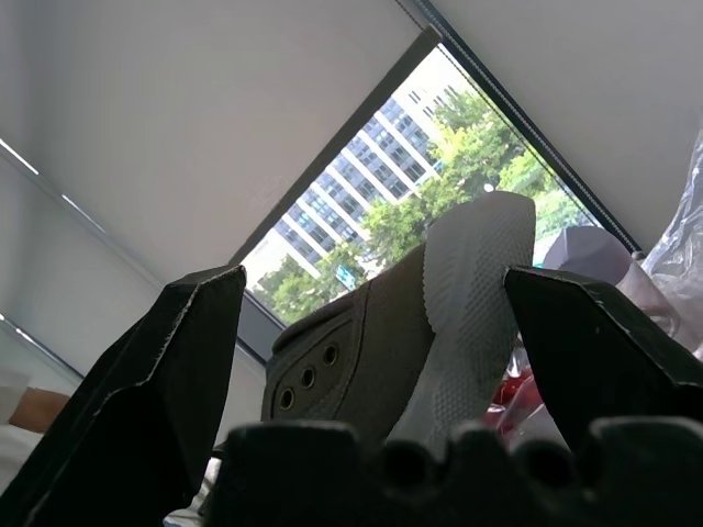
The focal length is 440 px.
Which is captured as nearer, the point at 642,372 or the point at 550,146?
the point at 642,372

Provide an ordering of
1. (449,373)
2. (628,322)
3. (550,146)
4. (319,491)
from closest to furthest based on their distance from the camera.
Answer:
(319,491) → (628,322) → (449,373) → (550,146)

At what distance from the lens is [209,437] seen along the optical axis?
74mm

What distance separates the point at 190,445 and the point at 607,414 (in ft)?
0.215

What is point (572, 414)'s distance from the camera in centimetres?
7.7

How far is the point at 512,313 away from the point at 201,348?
2.88 inches

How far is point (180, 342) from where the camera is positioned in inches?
2.57

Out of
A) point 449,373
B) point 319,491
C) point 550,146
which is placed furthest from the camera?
point 550,146

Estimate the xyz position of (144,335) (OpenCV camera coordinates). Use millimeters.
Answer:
(-30, 11, 65)

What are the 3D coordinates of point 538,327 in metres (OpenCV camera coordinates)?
(0.038, 0.013, 0.087)

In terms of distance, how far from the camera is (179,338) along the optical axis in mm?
65

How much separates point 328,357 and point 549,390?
72 mm

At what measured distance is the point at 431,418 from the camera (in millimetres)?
97

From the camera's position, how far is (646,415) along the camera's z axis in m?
0.061

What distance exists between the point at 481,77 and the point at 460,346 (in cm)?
97.1

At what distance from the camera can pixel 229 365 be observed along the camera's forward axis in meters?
0.090

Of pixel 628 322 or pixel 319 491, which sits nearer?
pixel 319 491

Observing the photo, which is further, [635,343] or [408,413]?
[408,413]

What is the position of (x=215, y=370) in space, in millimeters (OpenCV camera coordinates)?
(-24, 20, 80)

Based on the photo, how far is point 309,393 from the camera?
14.1 cm

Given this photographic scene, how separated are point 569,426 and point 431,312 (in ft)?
0.126

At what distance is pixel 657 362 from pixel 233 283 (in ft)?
0.253

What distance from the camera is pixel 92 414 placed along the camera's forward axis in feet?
0.179
